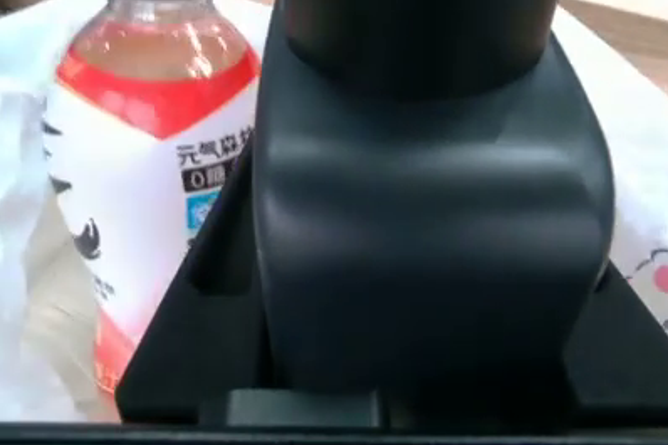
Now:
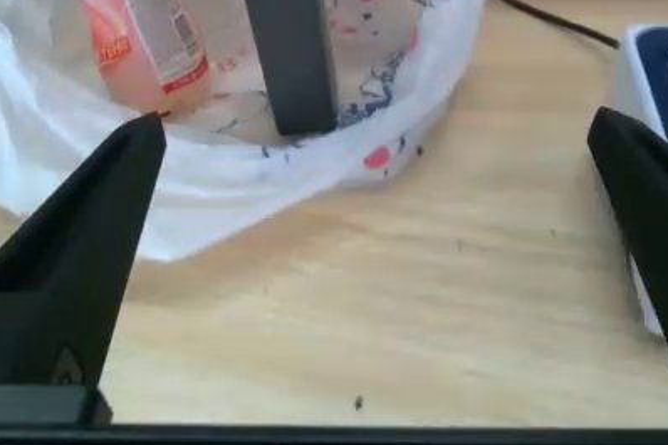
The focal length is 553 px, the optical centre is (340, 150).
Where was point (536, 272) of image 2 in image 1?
out of view
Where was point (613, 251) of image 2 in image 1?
out of view
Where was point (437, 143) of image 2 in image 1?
out of view
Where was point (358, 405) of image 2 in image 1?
out of view
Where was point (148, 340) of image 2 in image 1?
out of view
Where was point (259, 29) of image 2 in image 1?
out of view
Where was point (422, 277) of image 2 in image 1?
out of view
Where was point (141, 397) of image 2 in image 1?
out of view
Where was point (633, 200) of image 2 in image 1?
on the gripper
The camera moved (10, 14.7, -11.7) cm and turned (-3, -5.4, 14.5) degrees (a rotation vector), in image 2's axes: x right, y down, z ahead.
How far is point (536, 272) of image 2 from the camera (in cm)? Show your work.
Same point in image 1: out of view, so can't triangulate
Estimated depth ≈ 24.4 cm
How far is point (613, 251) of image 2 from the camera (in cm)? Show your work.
Same point in image 1: out of view, so can't triangulate
Estimated depth ≈ 24.8 cm
